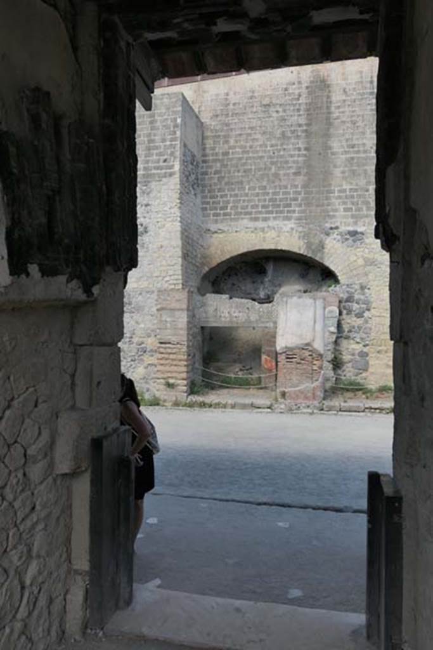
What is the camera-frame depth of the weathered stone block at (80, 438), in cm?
253.7
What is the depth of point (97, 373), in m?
2.695
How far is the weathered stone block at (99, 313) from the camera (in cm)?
273.0
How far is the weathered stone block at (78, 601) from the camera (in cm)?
262.1
